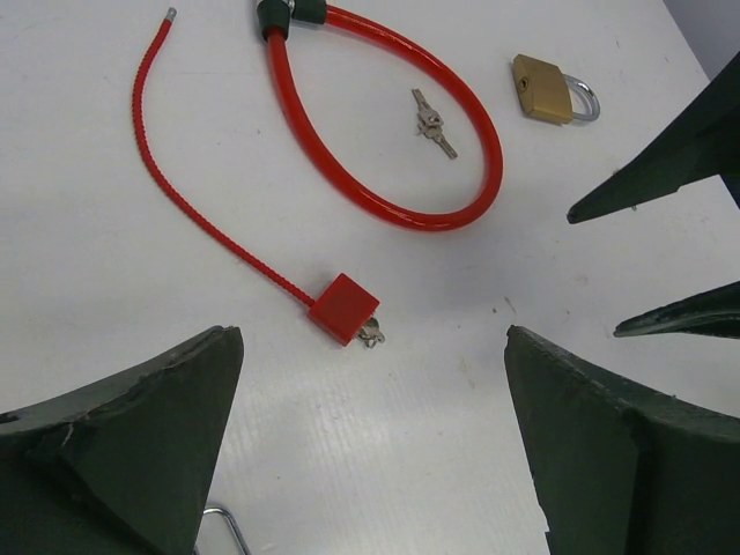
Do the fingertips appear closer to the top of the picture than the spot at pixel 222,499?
yes
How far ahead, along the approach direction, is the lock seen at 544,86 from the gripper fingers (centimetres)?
33.6 centimetres
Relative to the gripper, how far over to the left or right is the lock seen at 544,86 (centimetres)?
16.0 centimetres right
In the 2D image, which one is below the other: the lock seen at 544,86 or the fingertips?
the fingertips
